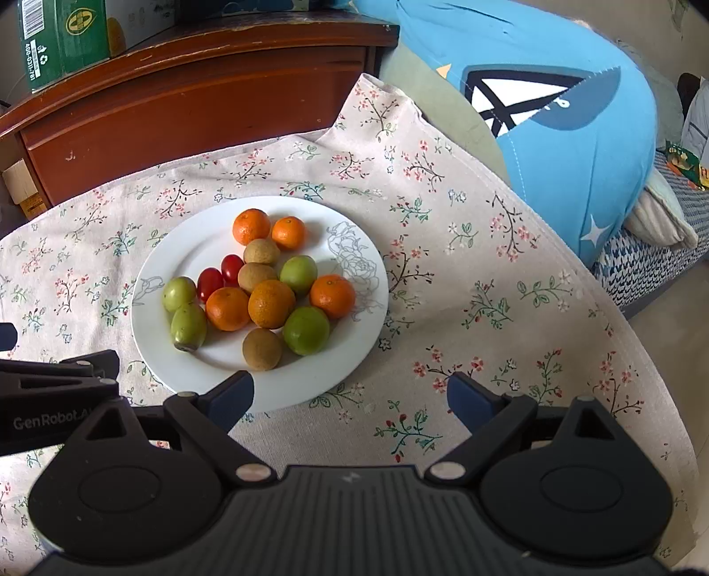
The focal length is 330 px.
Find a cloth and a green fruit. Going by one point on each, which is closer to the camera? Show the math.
Cloth: at (491, 298), depth ~ 25.4 cm
Green fruit: at (306, 331), depth ~ 20.5 cm
Comparison: 20.5 < 25.4
Closer: green fruit
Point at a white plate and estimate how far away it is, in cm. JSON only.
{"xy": [198, 244], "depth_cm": 26.7}
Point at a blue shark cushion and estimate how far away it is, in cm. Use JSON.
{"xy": [567, 107], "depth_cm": 14.8}
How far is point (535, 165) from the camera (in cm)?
18.9
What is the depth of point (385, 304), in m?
0.24
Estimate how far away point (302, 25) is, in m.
0.25
